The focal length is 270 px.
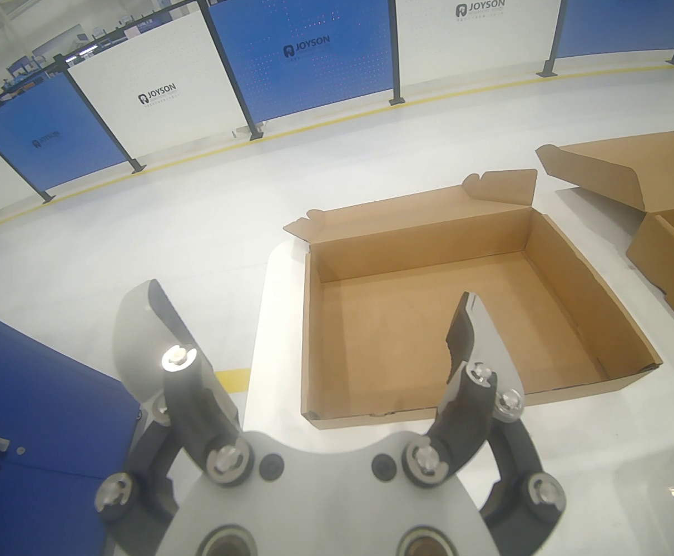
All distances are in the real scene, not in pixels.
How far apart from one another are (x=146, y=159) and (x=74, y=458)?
3327 millimetres

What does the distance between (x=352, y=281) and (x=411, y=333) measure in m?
0.12

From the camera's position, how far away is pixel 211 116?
272.0cm

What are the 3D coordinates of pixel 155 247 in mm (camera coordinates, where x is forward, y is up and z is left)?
(1915, 226, 1345)

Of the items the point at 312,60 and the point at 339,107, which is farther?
the point at 339,107

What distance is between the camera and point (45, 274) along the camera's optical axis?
2.03 meters

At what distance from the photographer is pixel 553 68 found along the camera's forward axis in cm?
254.4

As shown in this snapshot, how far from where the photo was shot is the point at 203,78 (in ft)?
8.03

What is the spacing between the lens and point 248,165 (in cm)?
245.5

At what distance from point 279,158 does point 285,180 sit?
0.44 metres

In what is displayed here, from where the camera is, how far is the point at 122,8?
81.02 inches

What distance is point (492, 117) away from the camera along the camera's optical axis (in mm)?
2132

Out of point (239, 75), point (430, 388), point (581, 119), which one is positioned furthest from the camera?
point (239, 75)

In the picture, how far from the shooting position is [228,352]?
1.25m

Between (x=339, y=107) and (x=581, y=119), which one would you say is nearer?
(x=581, y=119)

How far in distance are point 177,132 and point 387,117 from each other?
2233mm

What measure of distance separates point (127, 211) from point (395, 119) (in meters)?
2.65

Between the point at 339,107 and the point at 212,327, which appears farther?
the point at 339,107

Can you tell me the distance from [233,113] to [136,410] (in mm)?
2836

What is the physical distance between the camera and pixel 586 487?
211mm

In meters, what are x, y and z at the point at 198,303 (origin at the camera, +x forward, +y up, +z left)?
(1.482, -0.144, 0.790)

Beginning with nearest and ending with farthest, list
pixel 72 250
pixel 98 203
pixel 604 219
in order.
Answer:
pixel 604 219 < pixel 72 250 < pixel 98 203

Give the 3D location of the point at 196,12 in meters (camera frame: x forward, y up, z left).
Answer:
(2.052, 2.222, 1.172)
